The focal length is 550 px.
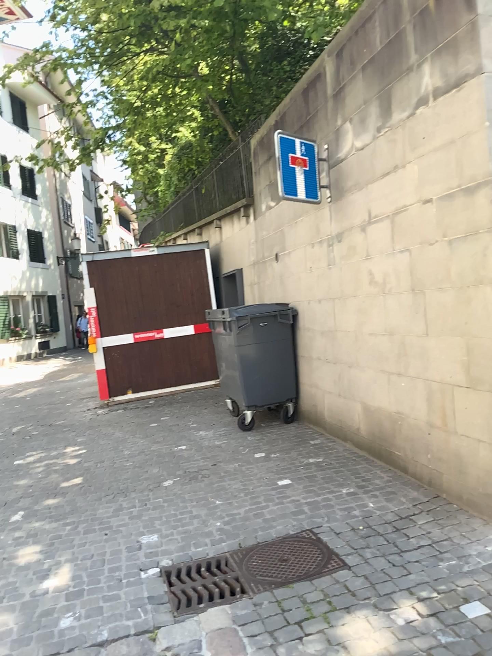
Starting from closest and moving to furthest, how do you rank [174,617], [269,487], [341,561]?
[174,617] < [341,561] < [269,487]

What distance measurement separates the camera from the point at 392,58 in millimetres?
3732

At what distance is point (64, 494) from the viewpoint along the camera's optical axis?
4.31 m

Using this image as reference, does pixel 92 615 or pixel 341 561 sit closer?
pixel 92 615

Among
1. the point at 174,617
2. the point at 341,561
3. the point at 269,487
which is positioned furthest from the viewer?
the point at 269,487

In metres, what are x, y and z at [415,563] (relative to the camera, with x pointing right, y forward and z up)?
(0.84, 2.74, -1.19)

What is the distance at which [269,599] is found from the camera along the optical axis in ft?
8.48

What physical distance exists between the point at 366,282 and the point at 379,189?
73 centimetres

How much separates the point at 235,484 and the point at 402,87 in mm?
3061

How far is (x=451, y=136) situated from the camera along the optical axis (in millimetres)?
3176

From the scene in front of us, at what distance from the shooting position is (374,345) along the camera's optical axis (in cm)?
427

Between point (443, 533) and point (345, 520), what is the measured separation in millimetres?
574

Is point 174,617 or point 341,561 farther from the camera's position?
point 341,561

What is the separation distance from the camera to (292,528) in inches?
131

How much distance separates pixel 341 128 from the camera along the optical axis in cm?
460

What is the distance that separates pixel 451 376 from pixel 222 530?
1.70 meters

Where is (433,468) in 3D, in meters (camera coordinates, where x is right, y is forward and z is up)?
(1.21, 3.56, -0.93)

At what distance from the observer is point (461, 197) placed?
312 centimetres

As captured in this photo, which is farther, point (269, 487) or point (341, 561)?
point (269, 487)

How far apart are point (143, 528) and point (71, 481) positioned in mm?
1284

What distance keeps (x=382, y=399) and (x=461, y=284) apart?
4.38 feet

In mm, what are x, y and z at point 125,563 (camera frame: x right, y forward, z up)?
(-691, 3107, -1352)

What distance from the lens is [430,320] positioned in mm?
3490
